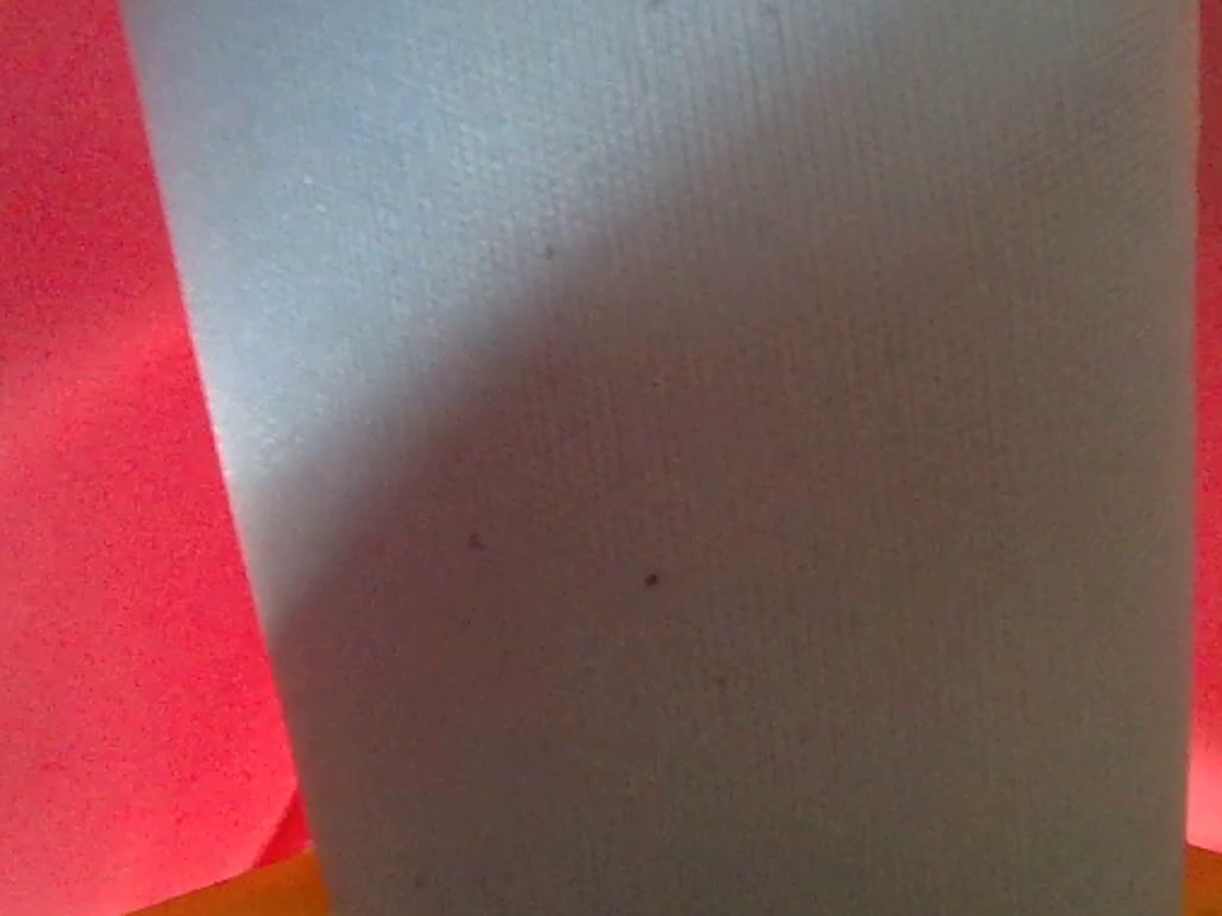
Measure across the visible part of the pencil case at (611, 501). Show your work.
True size ~ 5.8 cm
Edges: (235, 501), (1191, 501)
Apparent size = 1191 - 235 = 956 px
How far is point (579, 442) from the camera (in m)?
0.052
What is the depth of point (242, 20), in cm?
5.1
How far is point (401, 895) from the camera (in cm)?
5.8
